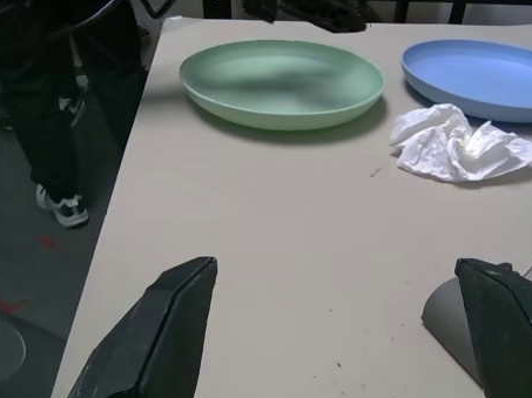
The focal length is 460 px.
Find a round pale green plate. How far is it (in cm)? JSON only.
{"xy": [260, 83], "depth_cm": 44.8}
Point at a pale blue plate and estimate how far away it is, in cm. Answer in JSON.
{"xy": [497, 81], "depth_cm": 48.7}
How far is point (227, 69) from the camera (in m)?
0.469
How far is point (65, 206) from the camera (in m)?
1.249
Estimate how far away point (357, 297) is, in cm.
24.0
